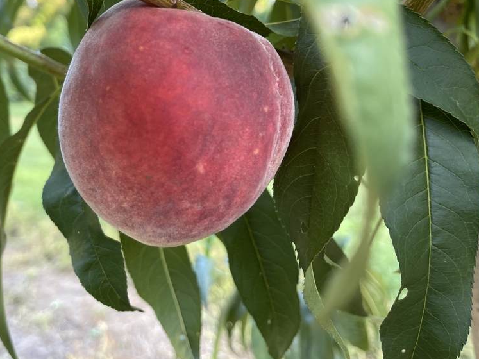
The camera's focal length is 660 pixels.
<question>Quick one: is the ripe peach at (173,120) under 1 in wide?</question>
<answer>No</answer>
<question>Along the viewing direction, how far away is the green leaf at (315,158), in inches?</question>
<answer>8.7</answer>
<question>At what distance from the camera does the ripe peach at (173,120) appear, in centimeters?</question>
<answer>18.6</answer>
